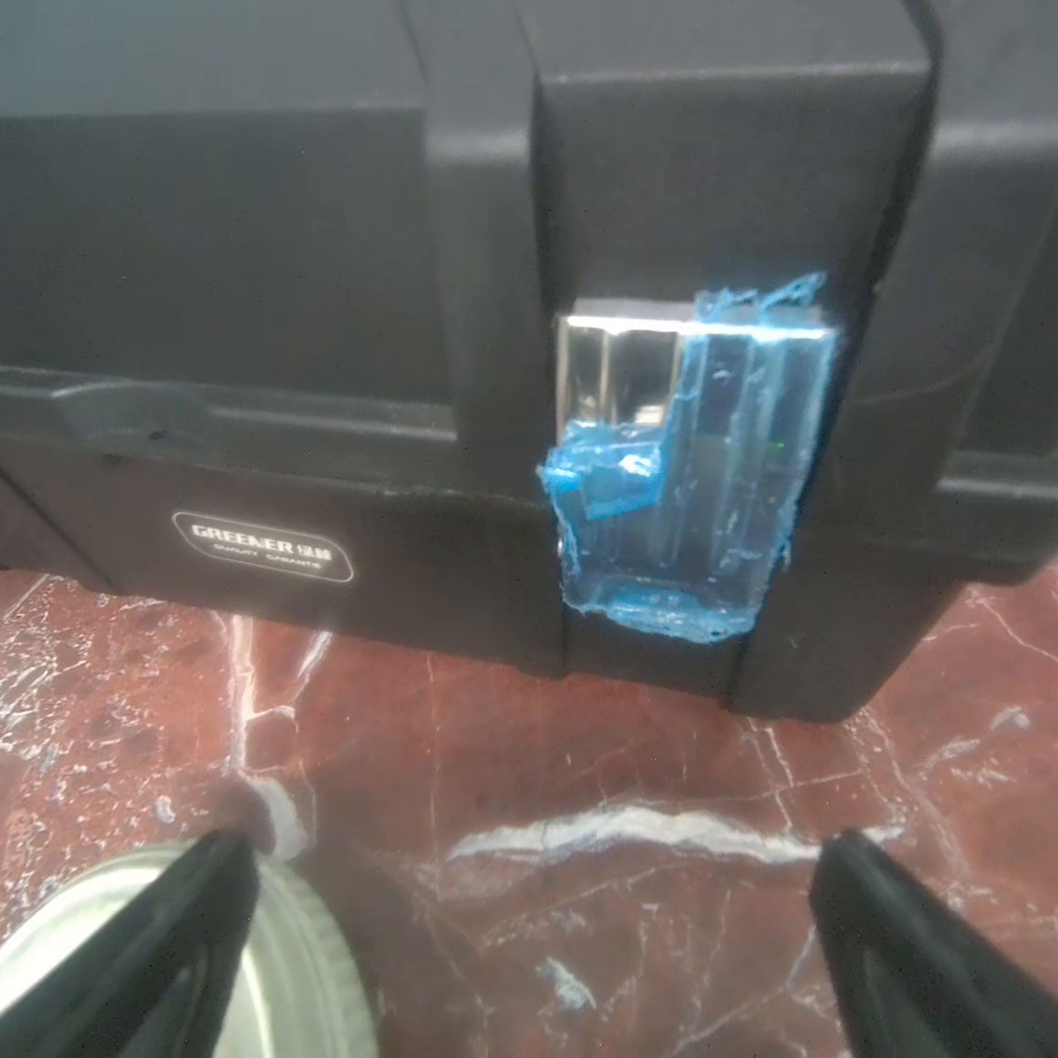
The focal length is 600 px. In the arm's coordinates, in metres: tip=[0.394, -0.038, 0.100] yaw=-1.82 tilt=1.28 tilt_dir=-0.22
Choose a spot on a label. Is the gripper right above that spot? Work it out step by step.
Label: at (257, 545)
Where the gripper would land: (554, 990)
Offset right in the picture ≈ -0.089 m
Offset up in the picture ≈ 0.096 m
Picture right, in the arm's axes = (cos(yaw), sin(yaw)) = (cos(-1.82), sin(-1.82)) = (-0.247, -0.969)
Picture up, in the arm's axes = (-sin(yaw), cos(yaw)) = (0.969, -0.247)
Move = offset right × picture right + offset up × picture up = -0.089 × (-0.247, -0.969) + 0.096 × (0.969, -0.247) = (0.115, 0.063) m
Goal = tip + move = (0.394, -0.038) + (0.115, 0.063) = (0.509, 0.025) m
Length of the move = √(0.115² + 0.063²) = 0.131 m
Lined up (within 0.02 m)? 0.131 ≥ 0.02, so no
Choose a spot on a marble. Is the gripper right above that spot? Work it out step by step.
Marble: at (552, 843)
Where the gripper would land: (554, 990)
Offset right in the picture ≈ 0.000 m
Offset up in the picture ≈ 0.033 m
Picture right, in the arm's axes = (cos(yaw), sin(yaw)) = (cos(-1.82), sin(-1.82)) = (-0.247, -0.969)
Picture up, in the arm's axes = (-sin(yaw), cos(yaw)) = (0.969, -0.247)
Move = offset right × picture right + offset up × picture up = 0.000 × (-0.247, -0.969) + 0.033 × (0.969, -0.247) = (0.032, -0.008) m
Goal = tip + move = (0.394, -0.038) + (0.032, -0.008) = (0.426, -0.046) m
Length of the move = √(0.032² + (-0.008)²) = 0.033 m
Lined up (within 0.02 m)? 0.033 ≥ 0.02, so no
